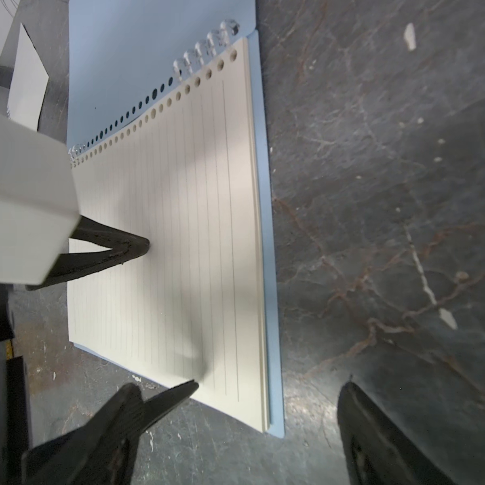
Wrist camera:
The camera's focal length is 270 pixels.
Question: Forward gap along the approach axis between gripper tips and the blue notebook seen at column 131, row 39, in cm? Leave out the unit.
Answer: 20

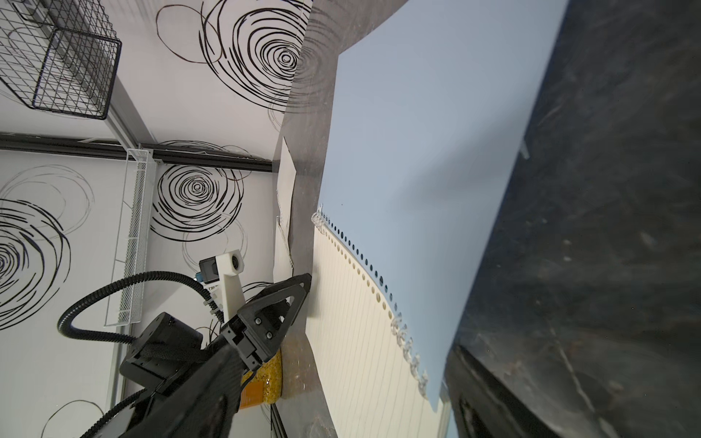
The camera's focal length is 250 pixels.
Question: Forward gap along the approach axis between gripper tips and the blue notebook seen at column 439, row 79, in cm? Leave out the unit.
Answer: 9

